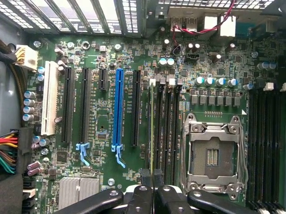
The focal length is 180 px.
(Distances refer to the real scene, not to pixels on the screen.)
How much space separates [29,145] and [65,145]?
3.9cm

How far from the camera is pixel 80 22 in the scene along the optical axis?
18.8cm

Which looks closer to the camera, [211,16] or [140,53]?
[211,16]

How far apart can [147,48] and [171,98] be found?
6.8cm

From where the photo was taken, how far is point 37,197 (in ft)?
0.691

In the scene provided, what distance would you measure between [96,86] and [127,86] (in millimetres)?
38

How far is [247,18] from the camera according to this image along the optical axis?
0.643 ft

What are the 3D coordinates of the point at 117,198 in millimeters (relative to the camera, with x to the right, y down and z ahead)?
(-14, 51, 98)

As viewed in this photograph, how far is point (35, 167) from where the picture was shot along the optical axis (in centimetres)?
20.6

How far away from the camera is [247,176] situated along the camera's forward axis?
0.681ft

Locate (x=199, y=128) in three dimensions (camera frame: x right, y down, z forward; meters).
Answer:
(0.068, 0.024, 0.210)

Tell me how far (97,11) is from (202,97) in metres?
0.146

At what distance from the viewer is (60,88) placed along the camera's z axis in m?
0.215

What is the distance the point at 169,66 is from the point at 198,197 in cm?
15.3

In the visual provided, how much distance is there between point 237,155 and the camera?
0.212m

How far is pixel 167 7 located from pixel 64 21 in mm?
111

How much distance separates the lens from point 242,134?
8.37 inches

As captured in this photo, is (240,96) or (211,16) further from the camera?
(240,96)

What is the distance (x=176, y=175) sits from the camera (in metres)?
0.211

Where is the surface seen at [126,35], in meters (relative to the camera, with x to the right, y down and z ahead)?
(-0.019, -0.089, 0.213)
